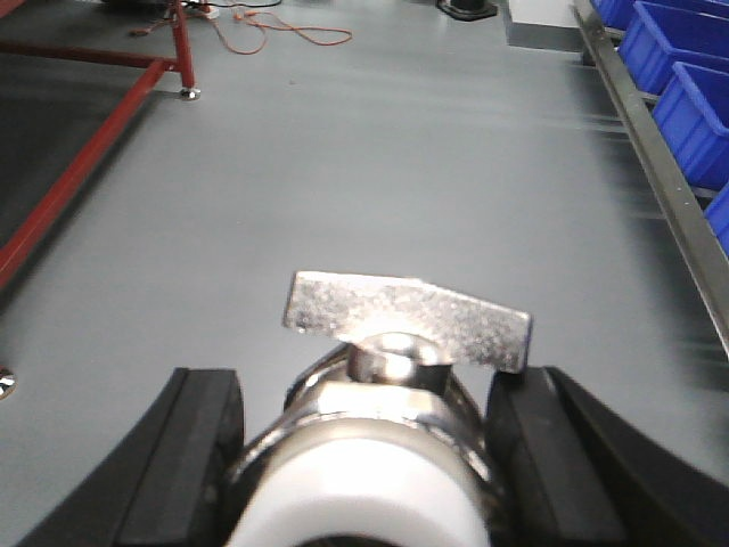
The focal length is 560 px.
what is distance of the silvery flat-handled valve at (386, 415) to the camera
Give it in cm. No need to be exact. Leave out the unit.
10
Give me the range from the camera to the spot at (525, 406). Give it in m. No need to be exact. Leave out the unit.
0.11
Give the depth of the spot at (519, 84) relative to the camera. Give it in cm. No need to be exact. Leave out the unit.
248
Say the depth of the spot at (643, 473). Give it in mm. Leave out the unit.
84
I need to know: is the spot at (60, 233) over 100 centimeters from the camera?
yep
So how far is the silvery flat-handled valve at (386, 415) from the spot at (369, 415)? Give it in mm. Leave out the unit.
3
